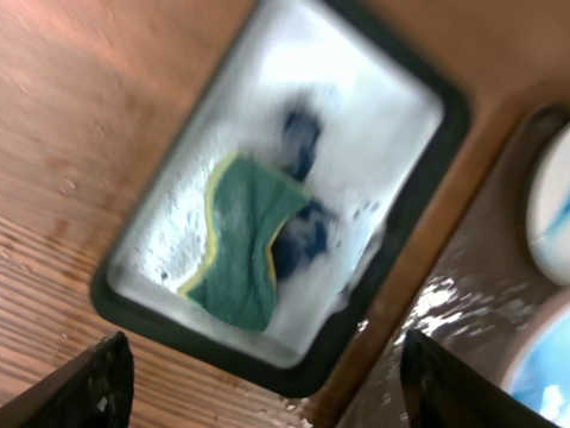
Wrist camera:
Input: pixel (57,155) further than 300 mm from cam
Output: no
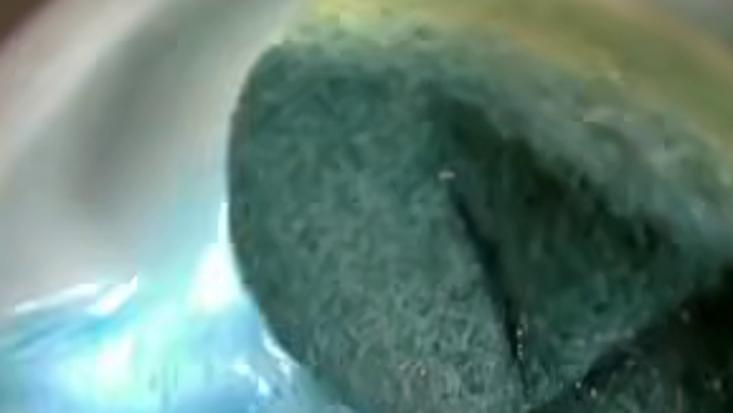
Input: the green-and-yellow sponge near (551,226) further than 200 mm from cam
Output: no
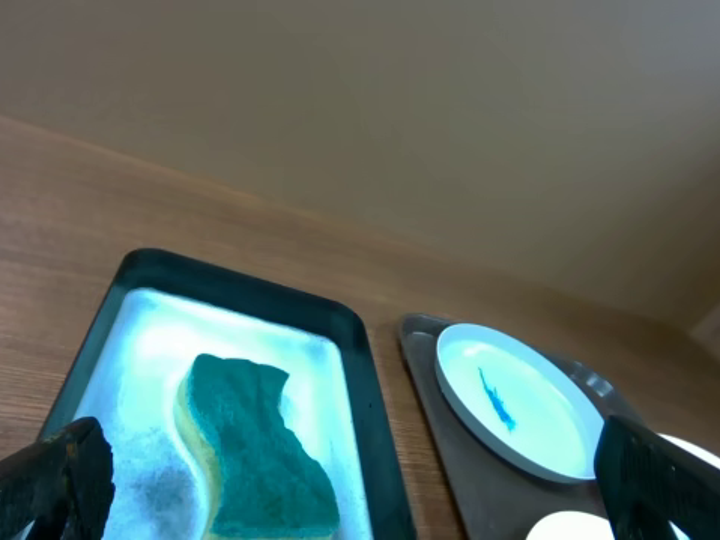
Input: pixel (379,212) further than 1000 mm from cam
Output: no
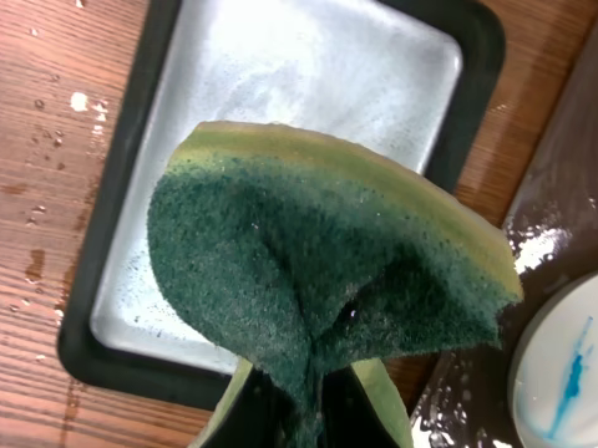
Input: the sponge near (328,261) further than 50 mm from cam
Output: yes
